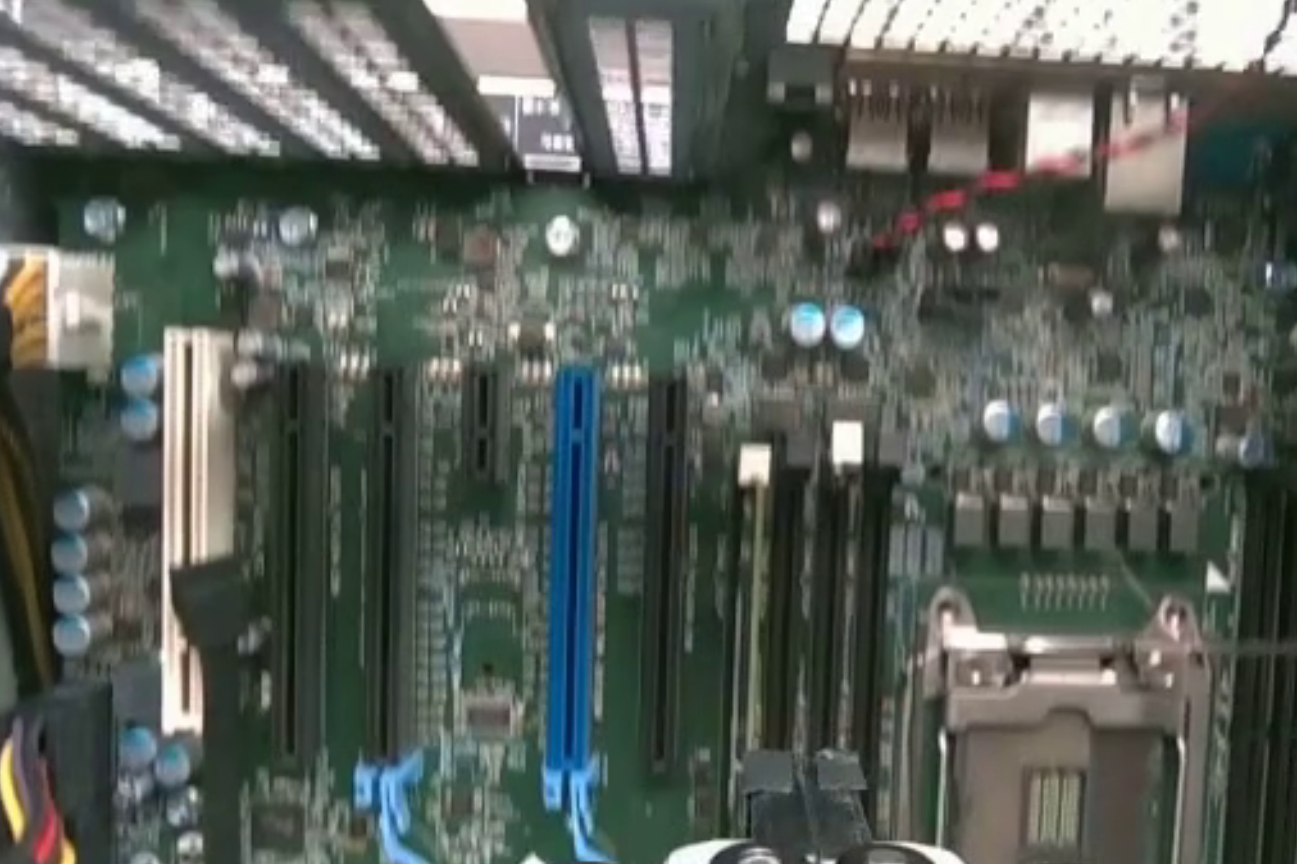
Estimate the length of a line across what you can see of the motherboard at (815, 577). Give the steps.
Real size ≈ 27.2 cm
Edge pixels: (56, 606), (1242, 561)
Size in pixels = sqrt((1242 - 56)^2 + (606 - 561)^2) = 1187 px
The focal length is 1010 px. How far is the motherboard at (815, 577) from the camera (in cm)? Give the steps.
Distance = focal length * real size / size in pixels = 1010 * 27.2 / 1187 = 23.1 cm
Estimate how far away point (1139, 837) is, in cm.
24.4
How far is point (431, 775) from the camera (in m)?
0.23
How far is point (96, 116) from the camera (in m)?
0.19
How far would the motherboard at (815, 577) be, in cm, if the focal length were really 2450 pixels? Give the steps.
Distance = focal length * real size / size in pixels = 2450 * 27.2 / 1187 = 56.1 cm
